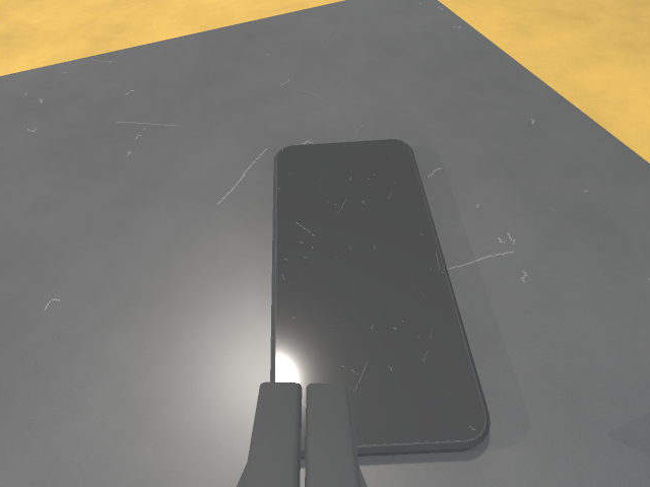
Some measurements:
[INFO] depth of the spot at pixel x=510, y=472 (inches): 5.0
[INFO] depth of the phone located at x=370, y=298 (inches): 6.1
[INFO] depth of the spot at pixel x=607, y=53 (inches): 10.5
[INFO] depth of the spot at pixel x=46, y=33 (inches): 11.9
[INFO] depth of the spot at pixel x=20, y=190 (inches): 8.0
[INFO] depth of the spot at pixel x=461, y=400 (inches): 5.2
